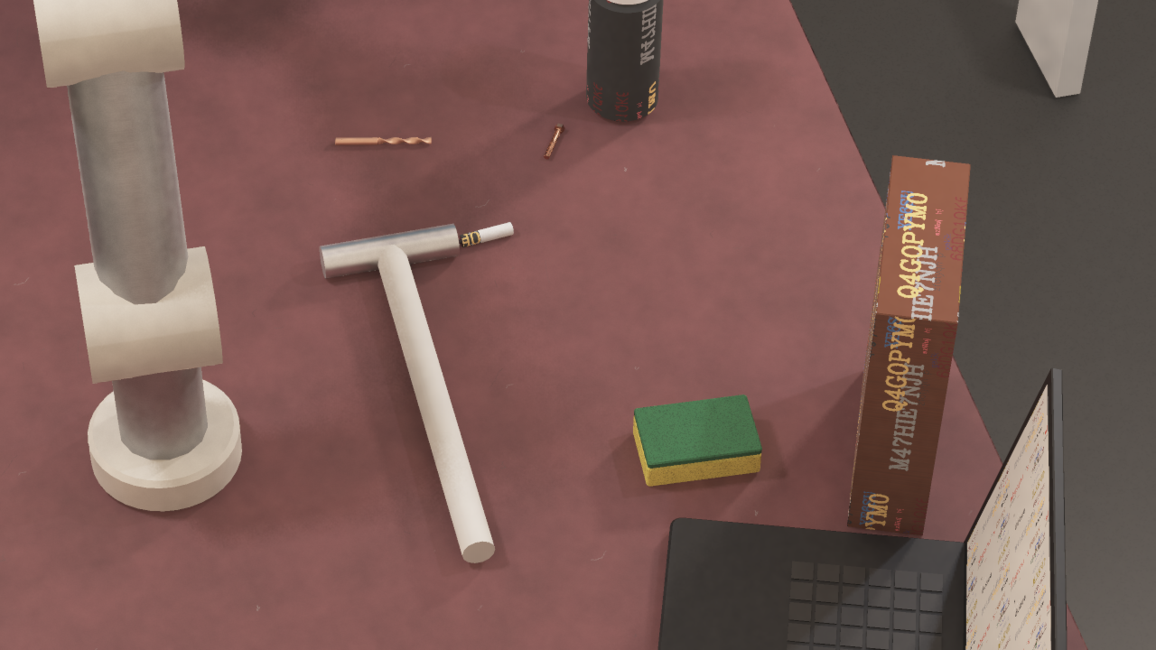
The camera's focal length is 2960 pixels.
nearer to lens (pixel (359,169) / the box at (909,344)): the box at (909,344)
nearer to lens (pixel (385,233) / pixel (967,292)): pixel (385,233)
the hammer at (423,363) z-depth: 2.30 metres
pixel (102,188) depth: 2.06 metres
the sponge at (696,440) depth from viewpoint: 2.24 metres
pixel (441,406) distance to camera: 2.27 metres
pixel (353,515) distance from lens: 2.23 metres
